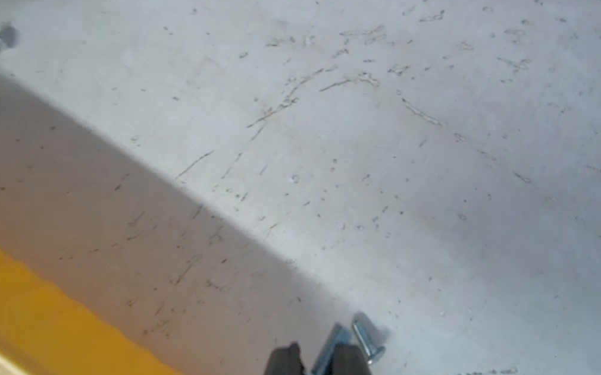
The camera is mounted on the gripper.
From the lens, the surface at (117,286) is about 18.4 cm away.
The surface at (332,119) is at a depth of 17.8 cm.
The estimated distance from the surface at (332,119) to the surface at (272,27) is 4.8 cm.
The surface at (301,149) sits 17.9 cm from the camera.
